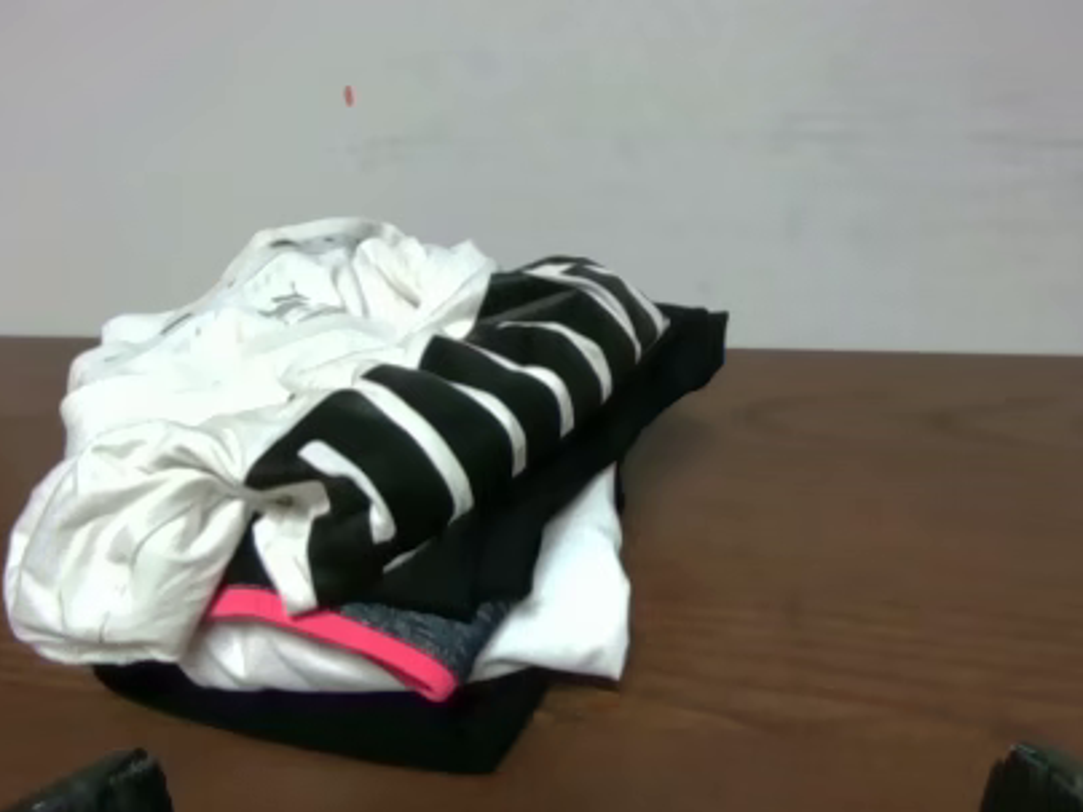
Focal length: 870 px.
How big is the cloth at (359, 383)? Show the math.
Physical size ≈ 23.9 cm
Edge pixels: (6, 589), (571, 260)
Apparent size = √((571 - 6)² + (589 - 260)²) = 654 px
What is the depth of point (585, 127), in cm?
54.0
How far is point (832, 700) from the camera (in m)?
0.329
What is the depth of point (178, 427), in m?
0.271
